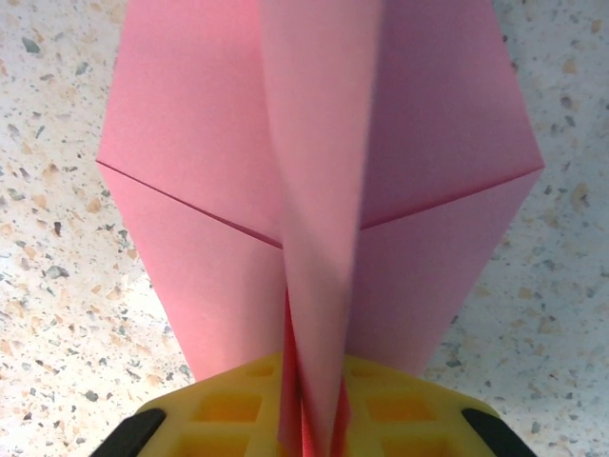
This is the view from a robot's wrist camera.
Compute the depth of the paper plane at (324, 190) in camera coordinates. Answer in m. 0.076
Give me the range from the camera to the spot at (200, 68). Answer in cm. 7.9
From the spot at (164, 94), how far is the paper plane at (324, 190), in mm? 42
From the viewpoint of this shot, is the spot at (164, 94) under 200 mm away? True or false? True.
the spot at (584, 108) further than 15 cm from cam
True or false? False.
